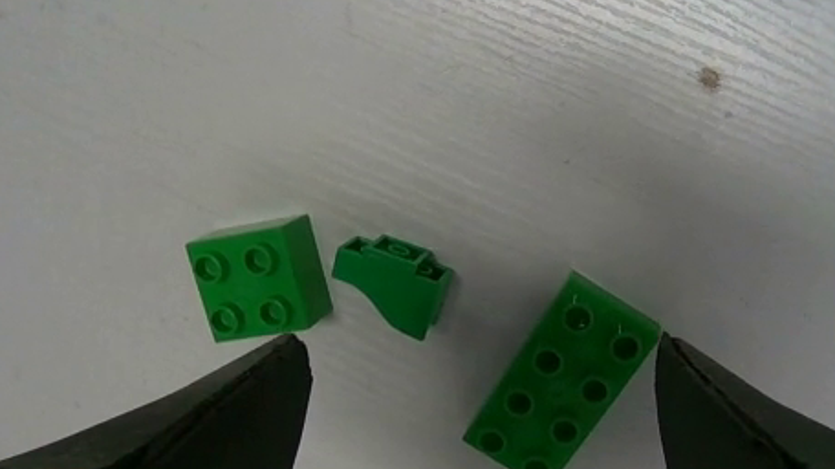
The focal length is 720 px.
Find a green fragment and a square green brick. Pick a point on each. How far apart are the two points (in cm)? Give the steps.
Green fragment: pixel (590, 343), depth ≈ 20.9 cm
Square green brick: pixel (257, 272), depth ≈ 20.6 cm
Difference in the image plane ≈ 9.8 cm
Depth difference = 20.9 - 20.6 = 0.3 cm
Total distance = sqrt(difference in the image plane^2 + depth difference^2) = sqrt(9.8^2 + 0.3^2) = 9.8 cm
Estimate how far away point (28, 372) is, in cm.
25.3
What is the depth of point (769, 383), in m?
0.215
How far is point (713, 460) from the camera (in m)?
0.108
